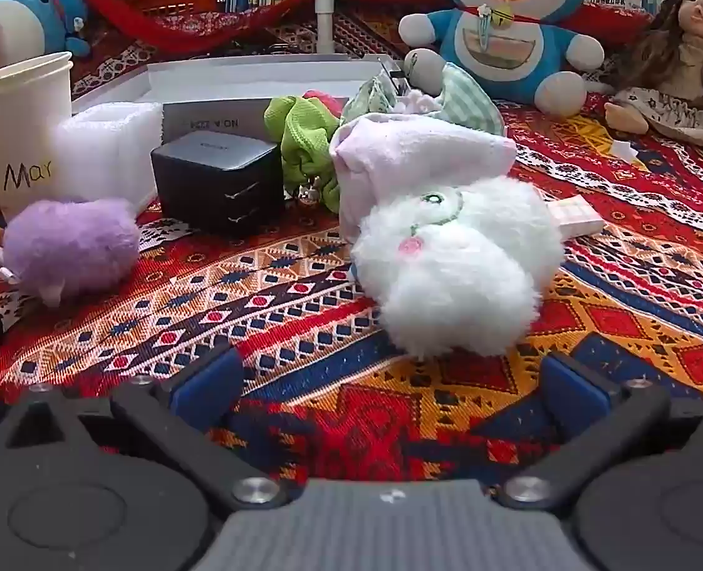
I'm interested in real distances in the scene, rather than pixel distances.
**Question:** What's the spatial distance between the spot at (356, 49) and the spot at (202, 340)? No need to be exact.
**Answer:** About 55 cm

**Question:** how far away is the spot at (170, 206) from the spot at (167, 295)
No need to be exact.
**Answer:** About 8 cm

**Question:** Depth-wise, how much farther is the spot at (356, 49) than the spot at (493, 292)? No need to be exact.
**Answer:** About 44 cm

**Question:** How far back from the lens is the spot at (467, 259)? No need to be exact.
**Answer:** About 15 cm

**Question:** How far back from the lens is the spot at (167, 295)? No need to be exact.
**Answer:** About 19 cm

**Question:** Next: the spot at (145, 421) or the spot at (170, 206), which is closer to the camera?
**Answer:** The spot at (145, 421)

**Question:** depth of the spot at (202, 340)
No need to be exact.
**Answer:** About 17 cm

